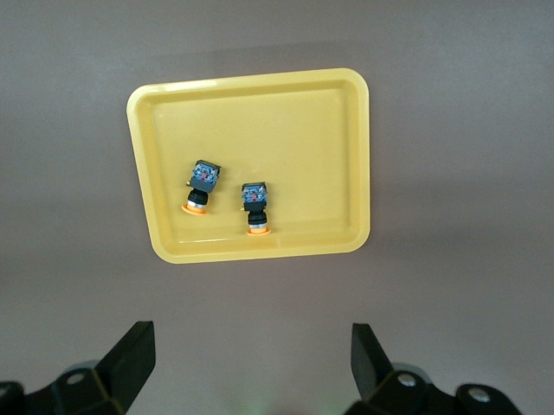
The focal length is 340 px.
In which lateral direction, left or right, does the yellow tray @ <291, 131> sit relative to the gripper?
right
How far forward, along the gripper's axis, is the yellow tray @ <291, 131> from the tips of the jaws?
34.6 cm
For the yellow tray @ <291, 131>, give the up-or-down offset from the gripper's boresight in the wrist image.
up: 13.4 cm
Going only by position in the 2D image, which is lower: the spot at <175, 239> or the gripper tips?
the gripper tips
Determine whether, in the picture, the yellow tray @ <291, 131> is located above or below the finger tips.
above
